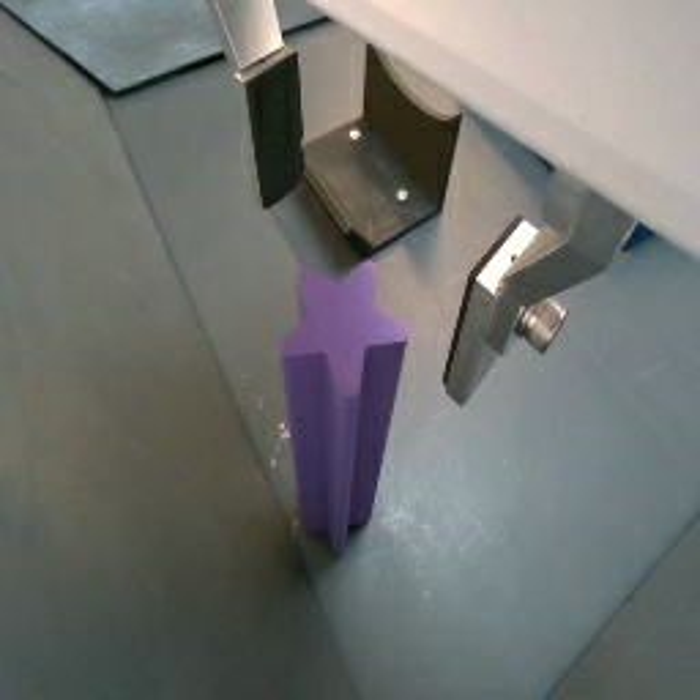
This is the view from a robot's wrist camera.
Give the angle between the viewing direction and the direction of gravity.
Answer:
approximately 34°
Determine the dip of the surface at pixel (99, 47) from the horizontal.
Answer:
approximately 43°
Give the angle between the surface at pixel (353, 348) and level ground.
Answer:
approximately 1°
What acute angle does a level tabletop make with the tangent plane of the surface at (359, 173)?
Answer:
approximately 1°
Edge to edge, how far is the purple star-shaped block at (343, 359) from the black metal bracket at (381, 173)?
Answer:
approximately 14.2 centimetres
